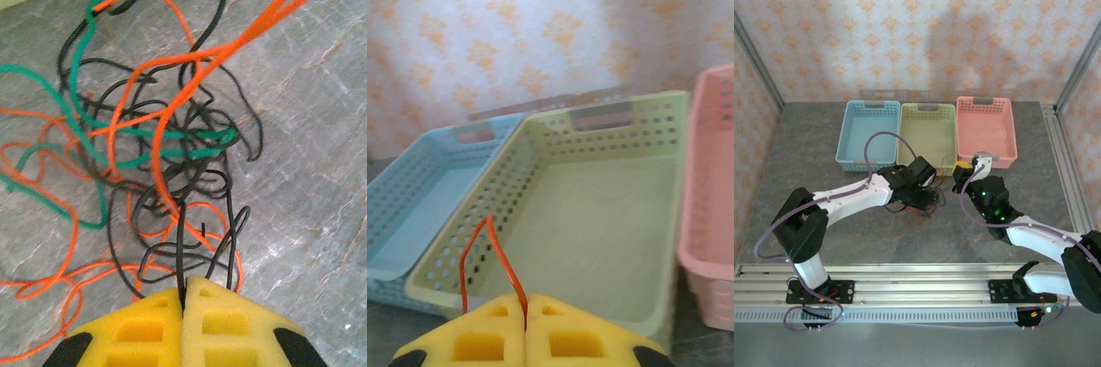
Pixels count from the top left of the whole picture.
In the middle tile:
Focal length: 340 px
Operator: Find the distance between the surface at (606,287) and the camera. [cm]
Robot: 31 cm.
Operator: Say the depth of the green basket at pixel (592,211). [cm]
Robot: 39 cm.
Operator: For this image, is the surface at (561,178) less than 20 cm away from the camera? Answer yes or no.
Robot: No.
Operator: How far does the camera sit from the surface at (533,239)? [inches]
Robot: 15 in.
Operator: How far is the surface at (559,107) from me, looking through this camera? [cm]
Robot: 57 cm.
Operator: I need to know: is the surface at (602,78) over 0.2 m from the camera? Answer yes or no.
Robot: Yes.
